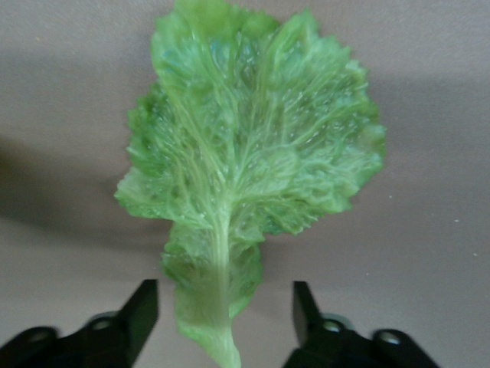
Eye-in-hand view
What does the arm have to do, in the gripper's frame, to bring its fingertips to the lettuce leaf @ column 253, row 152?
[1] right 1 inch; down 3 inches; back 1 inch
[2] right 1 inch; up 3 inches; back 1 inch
2

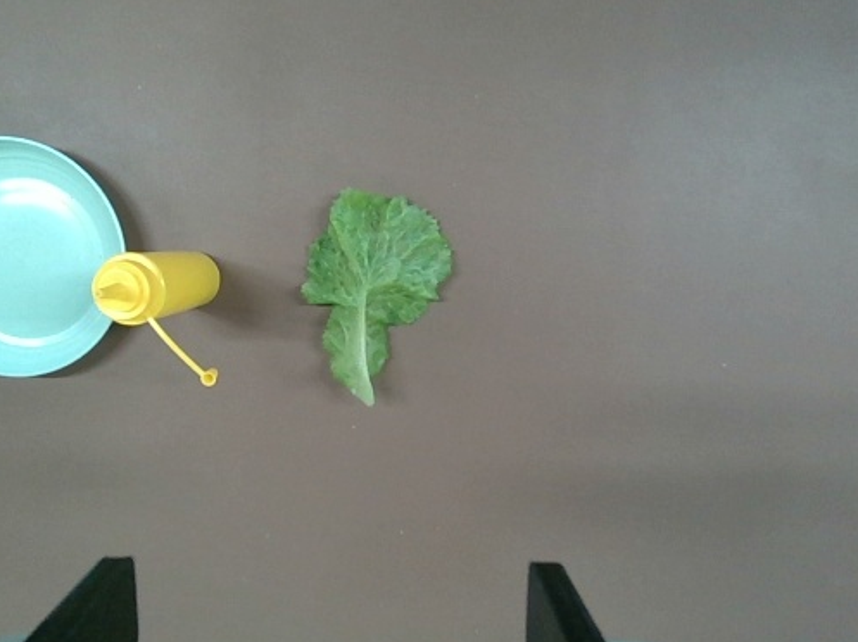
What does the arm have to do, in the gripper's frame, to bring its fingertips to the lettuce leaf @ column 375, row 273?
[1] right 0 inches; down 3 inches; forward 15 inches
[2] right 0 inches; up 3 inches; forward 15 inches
2

